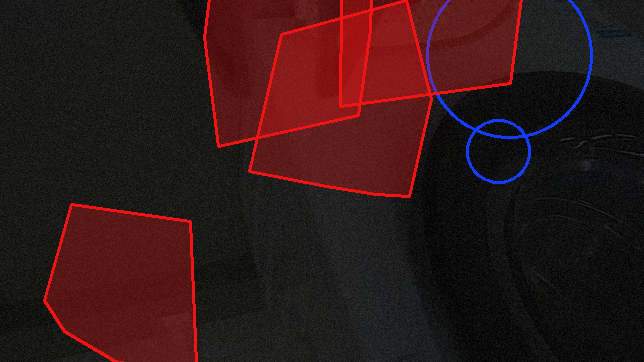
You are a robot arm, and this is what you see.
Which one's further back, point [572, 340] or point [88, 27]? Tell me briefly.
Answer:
Point [88, 27], I'd say.
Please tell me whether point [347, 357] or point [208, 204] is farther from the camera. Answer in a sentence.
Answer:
My answer is point [208, 204].
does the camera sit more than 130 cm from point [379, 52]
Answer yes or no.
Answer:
no
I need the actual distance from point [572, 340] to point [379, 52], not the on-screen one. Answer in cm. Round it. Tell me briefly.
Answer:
About 37 cm.
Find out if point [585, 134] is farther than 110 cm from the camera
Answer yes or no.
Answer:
no
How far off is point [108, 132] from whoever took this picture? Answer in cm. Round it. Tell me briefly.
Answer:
Depth: 74 cm.
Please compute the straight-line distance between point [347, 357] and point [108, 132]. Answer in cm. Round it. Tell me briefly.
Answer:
About 56 cm apart.
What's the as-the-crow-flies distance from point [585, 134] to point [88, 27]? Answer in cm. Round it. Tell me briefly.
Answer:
About 66 cm apart.
